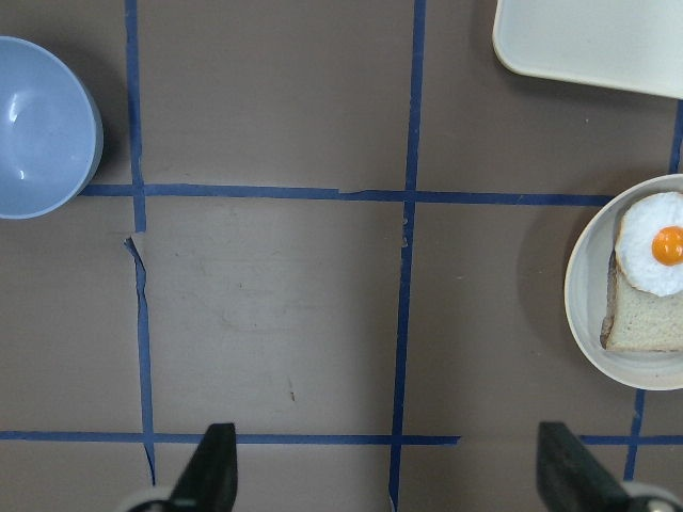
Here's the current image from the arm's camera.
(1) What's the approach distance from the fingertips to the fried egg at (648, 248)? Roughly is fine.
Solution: about 28 centimeters
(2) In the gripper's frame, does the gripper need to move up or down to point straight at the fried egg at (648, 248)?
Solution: up
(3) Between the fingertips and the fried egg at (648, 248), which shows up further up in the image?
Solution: the fried egg at (648, 248)
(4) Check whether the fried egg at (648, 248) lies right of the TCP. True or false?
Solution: true
